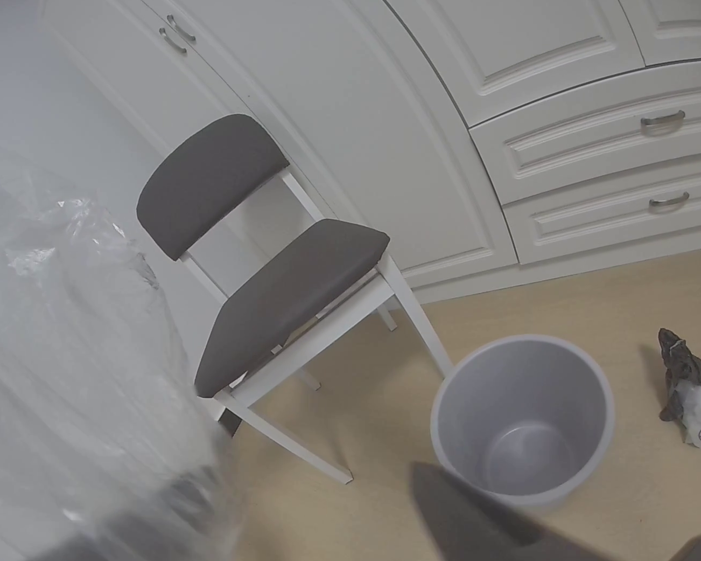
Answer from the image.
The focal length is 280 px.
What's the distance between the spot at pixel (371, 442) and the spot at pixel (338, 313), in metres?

approx 0.410 m

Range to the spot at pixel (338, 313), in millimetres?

417 mm.

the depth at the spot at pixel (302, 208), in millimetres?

809 mm, roughly.

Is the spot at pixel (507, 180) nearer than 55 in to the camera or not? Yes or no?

yes

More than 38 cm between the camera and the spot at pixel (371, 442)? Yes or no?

yes

